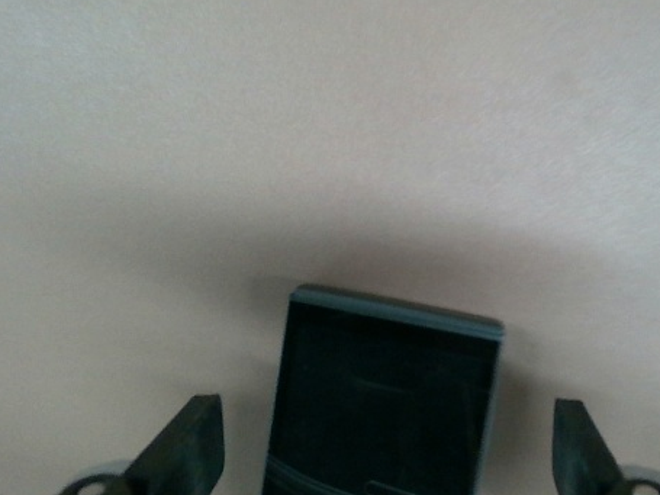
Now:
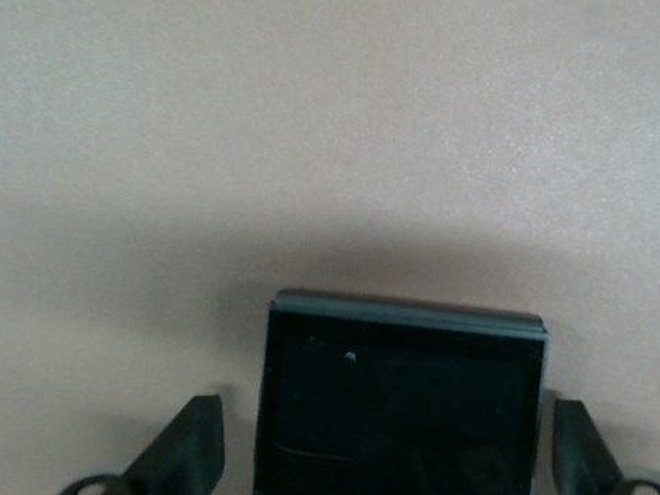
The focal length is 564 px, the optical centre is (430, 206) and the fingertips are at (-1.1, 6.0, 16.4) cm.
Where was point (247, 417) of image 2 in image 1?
[267, 388]
